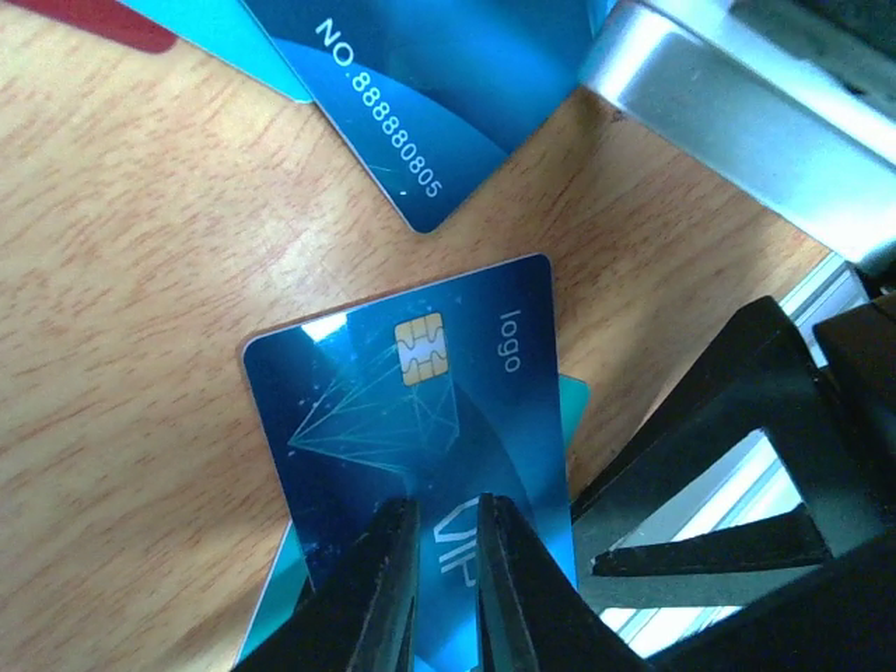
* **Image up/down needed from the tool axis for the blue VIP card near (x=417, y=392):** Up
